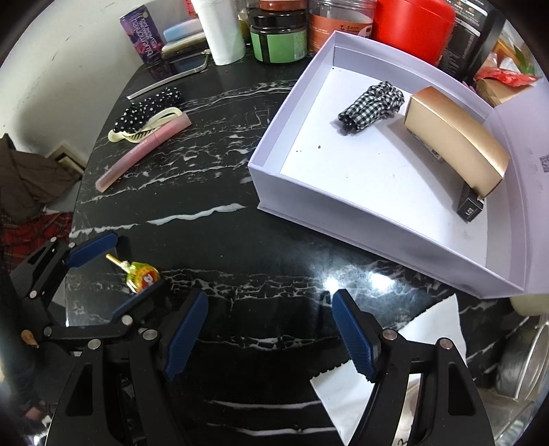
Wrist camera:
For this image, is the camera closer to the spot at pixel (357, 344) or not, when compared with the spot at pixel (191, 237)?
Yes
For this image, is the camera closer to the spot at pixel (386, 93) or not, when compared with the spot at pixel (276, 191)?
No
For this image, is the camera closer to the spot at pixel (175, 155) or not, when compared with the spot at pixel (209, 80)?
Yes
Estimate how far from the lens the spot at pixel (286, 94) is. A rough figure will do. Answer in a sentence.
I'd estimate 19 cm.
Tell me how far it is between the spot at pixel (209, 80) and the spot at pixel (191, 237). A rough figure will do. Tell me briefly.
Around 21 cm, point to point.
